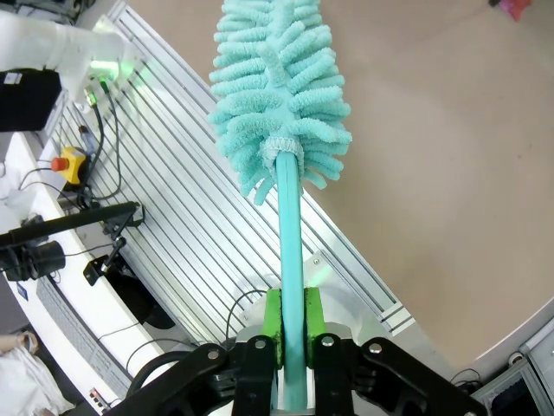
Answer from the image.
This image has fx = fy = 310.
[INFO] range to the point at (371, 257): 41.8 cm.
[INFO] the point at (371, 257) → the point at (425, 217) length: 9.3 cm.
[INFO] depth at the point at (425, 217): 38.6 cm.
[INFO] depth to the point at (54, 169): 65.4 cm.
